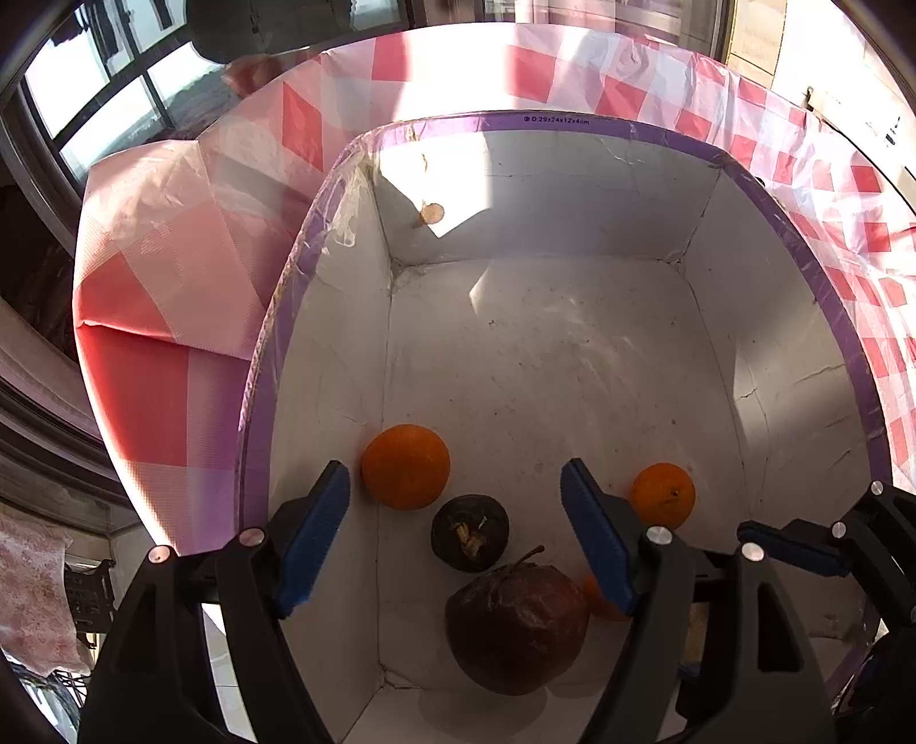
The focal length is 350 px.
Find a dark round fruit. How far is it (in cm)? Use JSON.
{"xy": [469, 535], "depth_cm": 16.0}
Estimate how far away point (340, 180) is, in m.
0.151
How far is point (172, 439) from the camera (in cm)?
8.0
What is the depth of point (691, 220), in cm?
20.4
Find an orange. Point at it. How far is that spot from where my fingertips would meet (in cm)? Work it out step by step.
Where the fingertips would meet: at (455, 469), depth ≈ 13.1 cm
Orange: at (405, 466), depth ≈ 16.6 cm
Forward = object depth − fingertip depth = 16.6 − 13.1 = 3.5 cm
Right of the fingertips ≈ -2.4 cm
Down from the fingertips ≈ 0.8 cm
Distance = √(forward² + right² + down²) = √(3.5² + (-2.4)² + 0.8²) = 4.3 cm
